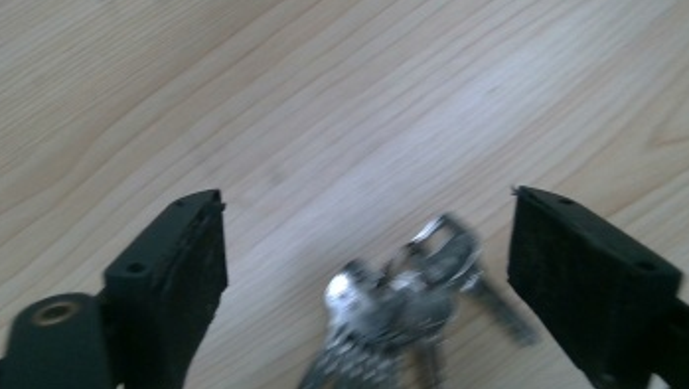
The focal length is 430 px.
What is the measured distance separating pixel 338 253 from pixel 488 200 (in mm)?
56

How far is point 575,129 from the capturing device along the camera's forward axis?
0.16 meters

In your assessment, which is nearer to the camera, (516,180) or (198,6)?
(516,180)

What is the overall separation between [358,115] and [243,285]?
76mm

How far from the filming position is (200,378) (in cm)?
14.9

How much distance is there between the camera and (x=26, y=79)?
17.5 cm

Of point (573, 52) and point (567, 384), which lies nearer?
point (567, 384)

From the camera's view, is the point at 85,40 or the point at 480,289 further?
the point at 85,40

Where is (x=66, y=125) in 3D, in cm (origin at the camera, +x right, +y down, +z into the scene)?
(-11.4, -2.8, 17.0)

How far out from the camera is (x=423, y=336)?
0.14m

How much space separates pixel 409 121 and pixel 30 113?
0.16 metres

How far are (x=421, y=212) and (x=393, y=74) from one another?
0.05 metres

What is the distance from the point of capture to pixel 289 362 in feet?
0.48

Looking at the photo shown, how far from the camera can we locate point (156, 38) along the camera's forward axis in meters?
0.17

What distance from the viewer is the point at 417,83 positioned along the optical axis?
163 millimetres

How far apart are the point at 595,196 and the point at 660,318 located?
0.09 meters

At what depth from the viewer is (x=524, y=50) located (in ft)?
0.53

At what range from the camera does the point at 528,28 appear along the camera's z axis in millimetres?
164

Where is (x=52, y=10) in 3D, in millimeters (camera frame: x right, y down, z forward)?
(-129, -81, 180)

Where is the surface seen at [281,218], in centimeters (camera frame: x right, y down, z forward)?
(-2.3, 0.9, 15.7)

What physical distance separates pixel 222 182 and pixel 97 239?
0.05 meters
